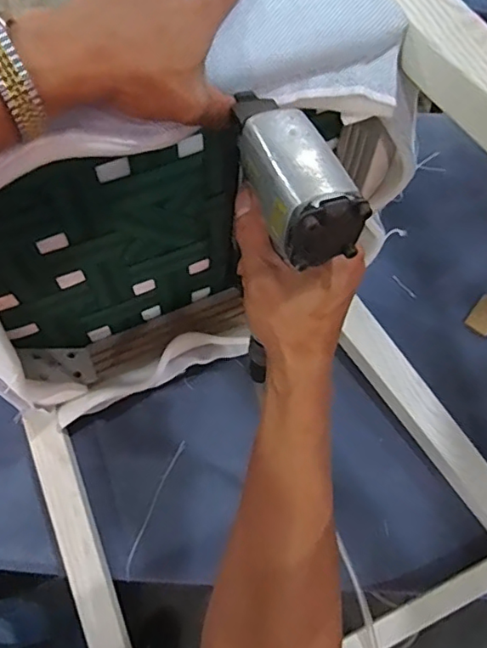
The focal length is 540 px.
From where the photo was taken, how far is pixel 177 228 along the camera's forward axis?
22.60 inches

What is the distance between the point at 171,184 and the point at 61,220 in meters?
0.11

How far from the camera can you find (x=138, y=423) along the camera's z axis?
70.4cm

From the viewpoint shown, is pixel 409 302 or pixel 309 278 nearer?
pixel 309 278

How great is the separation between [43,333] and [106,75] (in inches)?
16.58

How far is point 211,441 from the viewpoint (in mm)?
687

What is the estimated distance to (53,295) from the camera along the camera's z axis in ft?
1.90

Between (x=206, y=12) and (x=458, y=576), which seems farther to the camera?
(x=458, y=576)

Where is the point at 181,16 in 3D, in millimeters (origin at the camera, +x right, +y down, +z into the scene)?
(-35, -175, 308)

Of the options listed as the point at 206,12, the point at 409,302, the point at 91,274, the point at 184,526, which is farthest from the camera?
the point at 409,302

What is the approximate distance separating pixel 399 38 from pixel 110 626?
0.61 metres

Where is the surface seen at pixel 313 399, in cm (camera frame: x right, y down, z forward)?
(4.4, 4.8, 34.5)

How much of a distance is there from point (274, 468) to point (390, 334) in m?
0.44

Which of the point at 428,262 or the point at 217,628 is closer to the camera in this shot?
the point at 217,628

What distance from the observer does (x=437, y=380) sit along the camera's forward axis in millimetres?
725

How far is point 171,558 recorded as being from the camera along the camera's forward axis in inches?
25.78

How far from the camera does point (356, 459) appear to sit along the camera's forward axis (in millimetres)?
689

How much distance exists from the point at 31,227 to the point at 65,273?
0.281ft

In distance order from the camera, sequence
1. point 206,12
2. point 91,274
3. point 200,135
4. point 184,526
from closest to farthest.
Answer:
point 206,12 → point 200,135 → point 91,274 → point 184,526

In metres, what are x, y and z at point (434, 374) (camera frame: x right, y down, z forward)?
(0.255, 0.067, 0.730)

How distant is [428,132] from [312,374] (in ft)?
2.48

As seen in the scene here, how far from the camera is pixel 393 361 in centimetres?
70.1

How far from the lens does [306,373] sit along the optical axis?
0.34 metres
